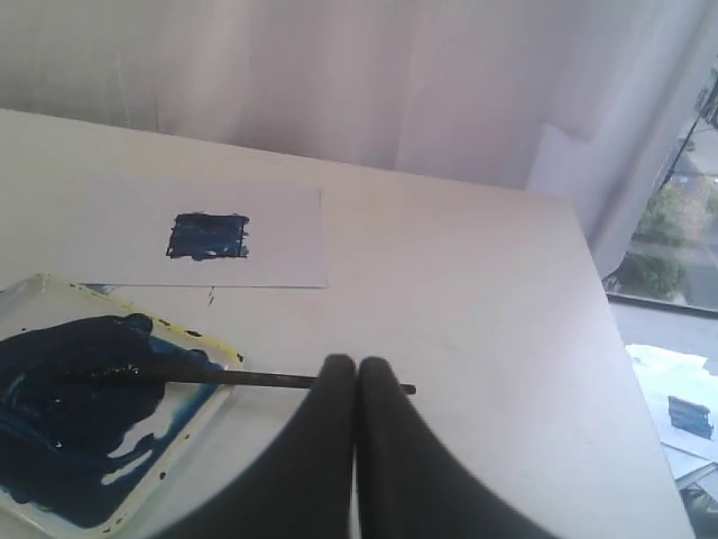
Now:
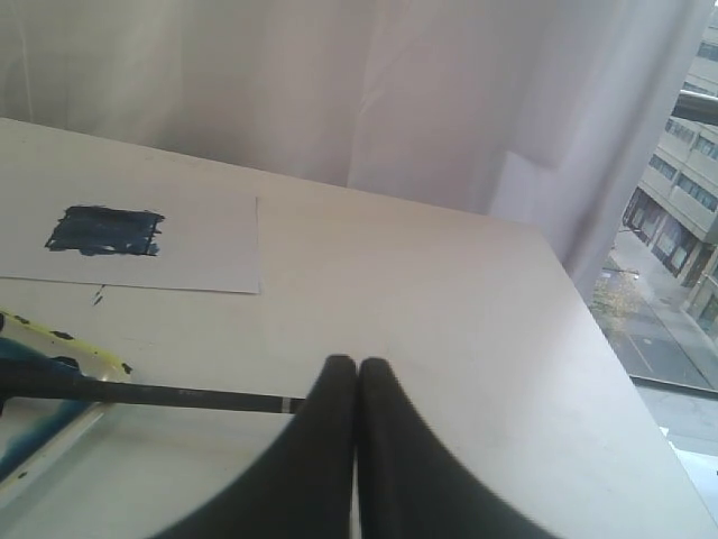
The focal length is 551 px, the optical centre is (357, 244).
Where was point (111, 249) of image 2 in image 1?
[214, 254]
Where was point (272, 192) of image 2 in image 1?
[332, 182]
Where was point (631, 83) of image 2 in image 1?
[659, 62]
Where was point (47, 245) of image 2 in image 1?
[167, 253]
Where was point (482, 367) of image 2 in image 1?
[506, 342]
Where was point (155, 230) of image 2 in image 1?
[243, 233]
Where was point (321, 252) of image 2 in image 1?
[376, 241]
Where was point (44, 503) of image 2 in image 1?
[201, 455]
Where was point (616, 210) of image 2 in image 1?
[647, 176]
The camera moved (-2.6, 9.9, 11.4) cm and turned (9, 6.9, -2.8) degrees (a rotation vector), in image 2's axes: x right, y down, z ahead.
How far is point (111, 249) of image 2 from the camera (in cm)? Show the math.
Same point in image 1: (214, 254)
Lens distortion: small
Without the rotation = (214, 254) rotated by (-9, -6.9, 2.8) degrees = (135, 335)
Disparity in y = 335 - 249 = 86 px
Pixels from centre = 335 - 244 = 91 px
Depth = (focal length · move down - pixels from centre · move ahead) / disparity = (551 · 9.9 - 91 · 11.4) / 86 = (5454.9 - 1037.4) / 86 = 4417.5 / 86 = 51.4 cm
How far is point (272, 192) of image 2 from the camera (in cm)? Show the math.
Same point in image 1: (332, 182)
Lens distortion: small
Without the rotation = (332, 182) rotated by (-9, -6.9, 2.8) degrees = (266, 266)
Disparity in y = 266 - 192 = 74 px
Pixels from centre = 266 - 244 = 22 px
Depth = (focal length · move down - pixels from centre · move ahead) / disparity = (551 · 9.9 - 22 · 11.4) / 74 = (5454.9 - 250.8) / 74 = 5204.1 / 74 = 70.3 cm
